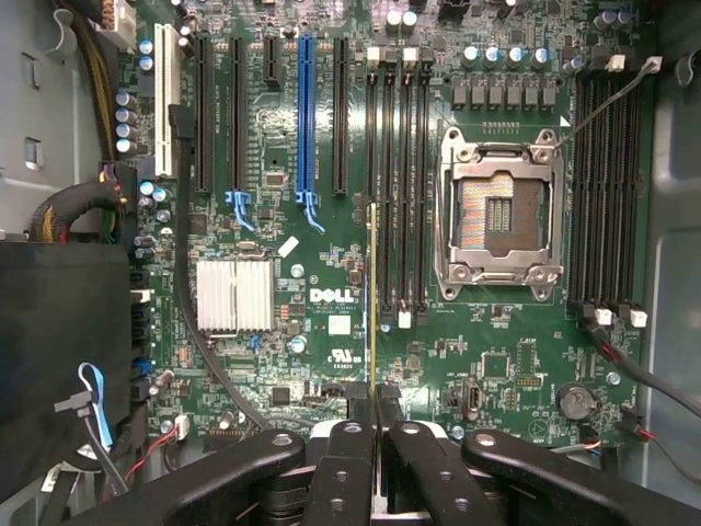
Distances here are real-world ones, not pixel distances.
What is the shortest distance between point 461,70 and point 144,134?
0.643 ft

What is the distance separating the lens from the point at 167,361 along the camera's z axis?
0.270 metres

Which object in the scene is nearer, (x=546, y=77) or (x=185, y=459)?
(x=546, y=77)

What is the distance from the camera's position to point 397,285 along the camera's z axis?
261 millimetres

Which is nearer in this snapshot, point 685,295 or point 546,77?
point 685,295

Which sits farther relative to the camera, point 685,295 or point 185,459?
point 185,459

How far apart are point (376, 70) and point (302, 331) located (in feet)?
0.528

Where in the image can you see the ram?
(375,295)

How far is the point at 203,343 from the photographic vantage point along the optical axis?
25.8 cm

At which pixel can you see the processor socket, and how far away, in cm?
(500, 215), 26.0 cm

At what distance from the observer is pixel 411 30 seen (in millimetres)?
254

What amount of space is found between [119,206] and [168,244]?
4.8 cm

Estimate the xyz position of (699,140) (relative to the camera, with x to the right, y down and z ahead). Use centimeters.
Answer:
(18.8, -6.9, 23.0)

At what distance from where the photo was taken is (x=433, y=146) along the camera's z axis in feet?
0.849

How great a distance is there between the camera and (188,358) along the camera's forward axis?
0.270 m

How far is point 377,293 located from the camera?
26.0 centimetres

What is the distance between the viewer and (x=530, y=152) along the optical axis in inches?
10.04

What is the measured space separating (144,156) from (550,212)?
0.814ft

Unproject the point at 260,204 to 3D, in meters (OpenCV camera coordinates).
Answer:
(-0.054, -0.039, 0.264)
